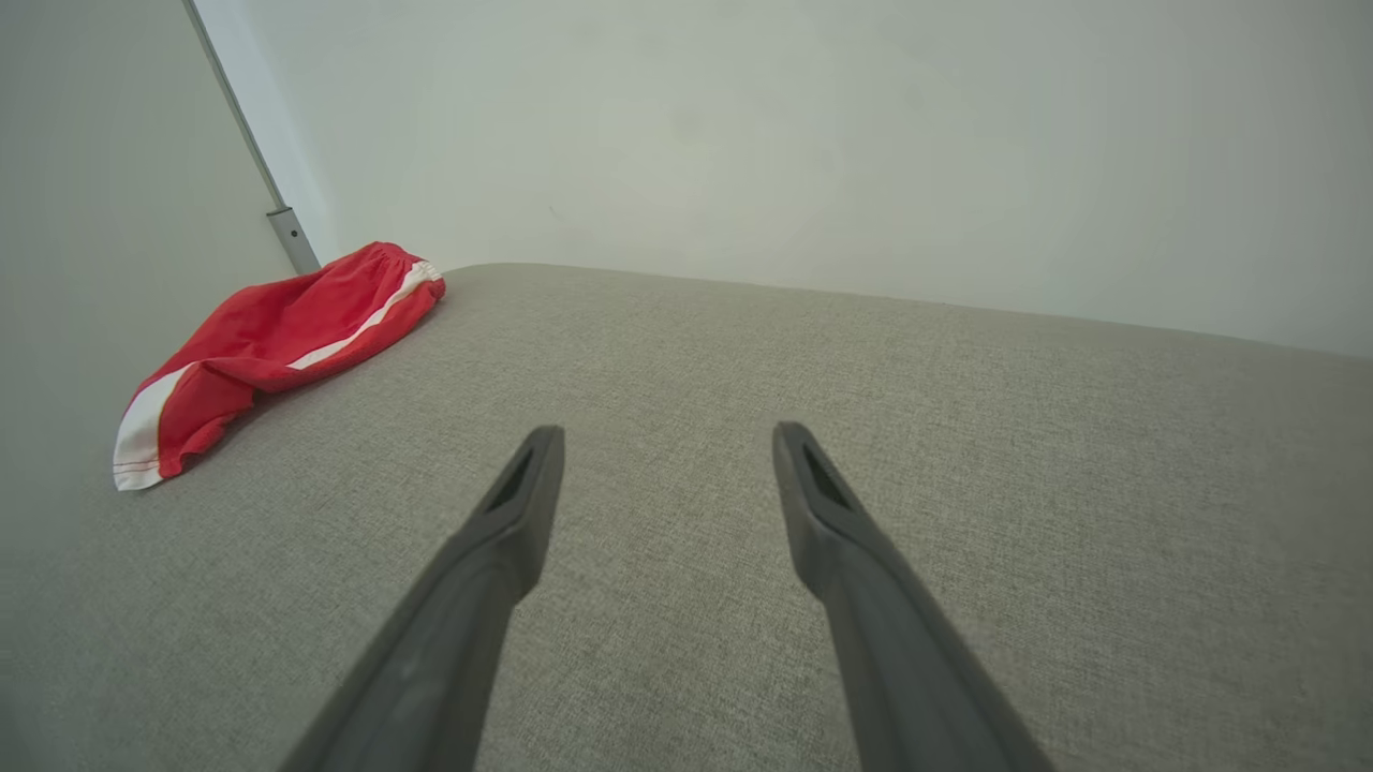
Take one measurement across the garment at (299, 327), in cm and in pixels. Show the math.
Physical size: about 24.3 cm
Opposite edges: (116, 439), (417, 256)
Apparent size = sqrt((417 - 116)^2 + (439 - 256)^2) = 352 px
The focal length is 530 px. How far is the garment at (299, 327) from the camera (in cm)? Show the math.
Depth = focal length * physical size / apparent size = 530 * 24.3 / 352 = 36.6 cm
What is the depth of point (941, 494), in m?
0.211
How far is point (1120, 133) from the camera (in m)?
0.391
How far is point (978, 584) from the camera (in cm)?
17.7
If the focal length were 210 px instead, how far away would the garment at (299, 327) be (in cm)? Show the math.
Depth = focal length * physical size / apparent size = 210 * 24.3 / 352 = 14.5 cm
